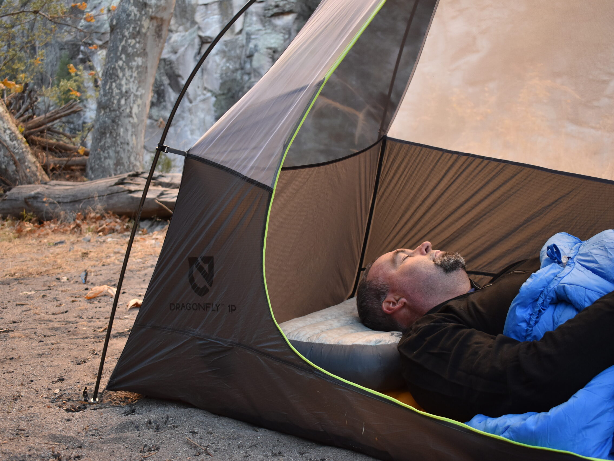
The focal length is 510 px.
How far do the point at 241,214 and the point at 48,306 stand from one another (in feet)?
6.28

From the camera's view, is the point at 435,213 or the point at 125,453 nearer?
the point at 125,453

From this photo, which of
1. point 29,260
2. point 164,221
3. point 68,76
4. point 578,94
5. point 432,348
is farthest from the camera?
point 68,76

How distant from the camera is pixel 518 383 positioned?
1336mm

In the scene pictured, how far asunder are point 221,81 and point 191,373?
1149 centimetres

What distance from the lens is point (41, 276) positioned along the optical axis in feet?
12.3

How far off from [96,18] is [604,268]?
1545 cm

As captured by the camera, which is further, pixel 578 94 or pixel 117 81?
pixel 117 81

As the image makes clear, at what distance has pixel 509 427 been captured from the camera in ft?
4.29

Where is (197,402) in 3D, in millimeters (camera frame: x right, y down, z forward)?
(-387, 608, 1817)

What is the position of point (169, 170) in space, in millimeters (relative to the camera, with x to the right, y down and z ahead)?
(-2237, -983, 8374)

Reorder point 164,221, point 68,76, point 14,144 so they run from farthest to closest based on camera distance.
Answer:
point 68,76 → point 14,144 → point 164,221

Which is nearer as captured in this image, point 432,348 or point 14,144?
point 432,348

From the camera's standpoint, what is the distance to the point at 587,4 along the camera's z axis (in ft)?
8.13

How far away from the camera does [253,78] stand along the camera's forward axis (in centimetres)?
1160

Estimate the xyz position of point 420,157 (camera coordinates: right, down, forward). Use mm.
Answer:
(650, -416, 2904)

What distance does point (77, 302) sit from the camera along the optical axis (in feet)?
10.5

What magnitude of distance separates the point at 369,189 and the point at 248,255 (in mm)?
1445

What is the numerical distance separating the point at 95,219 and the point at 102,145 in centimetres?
168

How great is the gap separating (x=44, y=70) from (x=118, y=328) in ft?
44.0

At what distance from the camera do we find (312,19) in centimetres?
238

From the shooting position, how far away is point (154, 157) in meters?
1.90

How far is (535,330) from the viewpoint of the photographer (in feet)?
5.08
